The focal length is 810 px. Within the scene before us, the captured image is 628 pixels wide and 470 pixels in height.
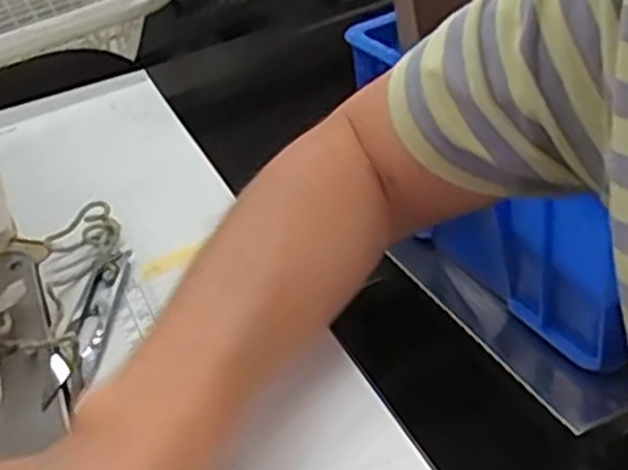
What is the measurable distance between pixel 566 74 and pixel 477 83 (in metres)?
0.035

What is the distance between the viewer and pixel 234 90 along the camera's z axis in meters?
1.855

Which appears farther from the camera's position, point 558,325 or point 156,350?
point 558,325

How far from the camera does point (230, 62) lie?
6.331ft

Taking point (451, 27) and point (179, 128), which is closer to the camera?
point (451, 27)

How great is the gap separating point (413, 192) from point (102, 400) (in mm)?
178

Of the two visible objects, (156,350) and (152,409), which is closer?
(152,409)

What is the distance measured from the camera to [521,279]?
0.735 meters

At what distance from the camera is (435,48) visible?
33.9 cm

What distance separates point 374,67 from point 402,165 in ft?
1.474

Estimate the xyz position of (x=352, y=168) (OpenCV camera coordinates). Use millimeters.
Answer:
(17, -30, 364)

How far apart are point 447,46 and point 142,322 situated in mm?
195

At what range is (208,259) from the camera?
1.073 ft

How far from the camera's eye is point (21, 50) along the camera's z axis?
0.629 m

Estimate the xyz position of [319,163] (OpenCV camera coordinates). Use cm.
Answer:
(0.2, -3.2, 36.1)

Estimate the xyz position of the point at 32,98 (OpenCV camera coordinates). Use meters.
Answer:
(-0.225, -0.109, 0.635)

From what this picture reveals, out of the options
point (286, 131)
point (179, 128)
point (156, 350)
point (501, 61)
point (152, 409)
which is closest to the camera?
point (152, 409)

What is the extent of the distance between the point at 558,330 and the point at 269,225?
43.1cm

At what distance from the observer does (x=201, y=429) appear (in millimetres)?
263

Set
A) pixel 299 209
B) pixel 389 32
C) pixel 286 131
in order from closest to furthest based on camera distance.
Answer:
1. pixel 299 209
2. pixel 389 32
3. pixel 286 131

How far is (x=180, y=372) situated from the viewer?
270mm

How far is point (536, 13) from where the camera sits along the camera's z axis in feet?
0.978

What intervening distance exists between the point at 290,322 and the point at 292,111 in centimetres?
152.8
